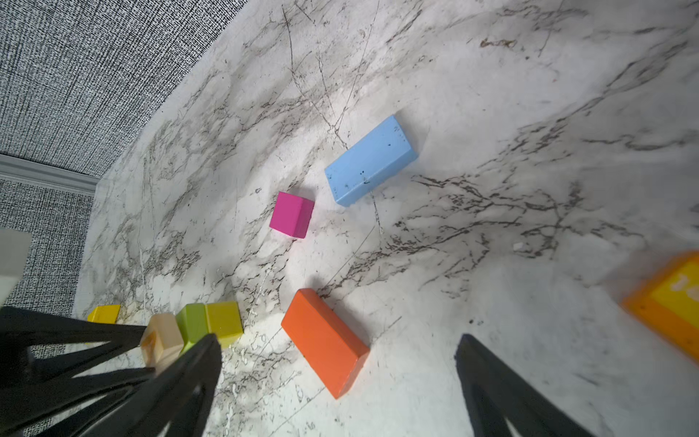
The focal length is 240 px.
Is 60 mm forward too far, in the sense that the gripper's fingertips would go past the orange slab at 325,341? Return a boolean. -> True
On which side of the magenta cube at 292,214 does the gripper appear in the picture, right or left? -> Right
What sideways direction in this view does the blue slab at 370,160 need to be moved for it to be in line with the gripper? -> Left
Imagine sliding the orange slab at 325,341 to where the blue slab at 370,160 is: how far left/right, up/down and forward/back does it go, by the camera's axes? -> 29 mm right / 107 mm up / 7 mm forward
